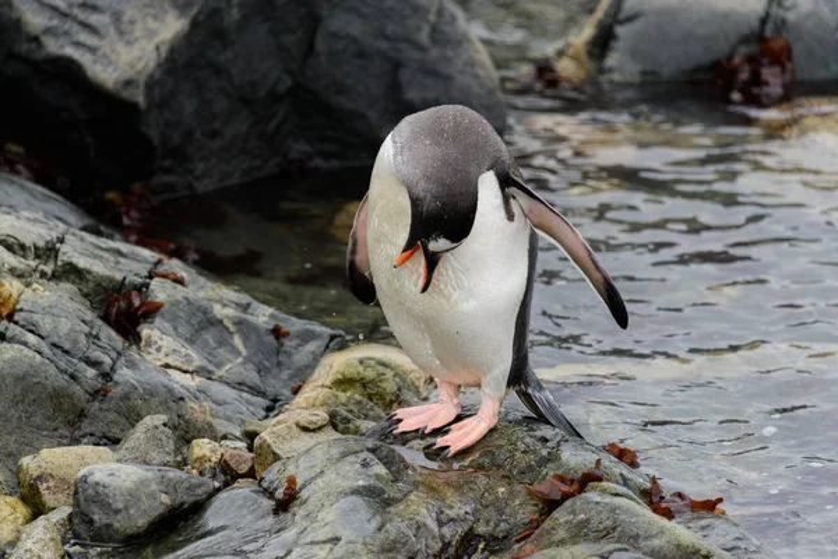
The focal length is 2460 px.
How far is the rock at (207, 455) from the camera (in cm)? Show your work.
Endpoints: (187, 455), (221, 455)
Physical size ≈ 15.9 cm
Size in the image = 221 - 187 = 34 px
Distance from the camera = focal length × physical size / size in the image = 2460 × 15.9 / 34 = 1150.4 cm
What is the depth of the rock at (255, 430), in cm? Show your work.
Endpoints: (247, 441), (270, 419)
Physical size ≈ 16.1 cm
Size in the image = √((270 - 247)² + (441 - 419)²) = 32 px
Distance from the camera = focal length × physical size / size in the image = 2460 × 16.1 / 32 = 1237.7 cm
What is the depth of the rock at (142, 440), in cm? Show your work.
Endpoints: (115, 451), (176, 451)
Physical size ≈ 28.0 cm
Size in the image = 176 - 115 = 61 px
Distance from the camera = focal length × physical size / size in the image = 2460 × 28.0 / 61 = 1129.2 cm
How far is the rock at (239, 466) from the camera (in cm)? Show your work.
Endpoints: (219, 463), (254, 463)
Physical size ≈ 15.7 cm
Size in the image = 254 - 219 = 35 px
Distance from the camera = focal length × physical size / size in the image = 2460 × 15.7 / 35 = 1103.5 cm
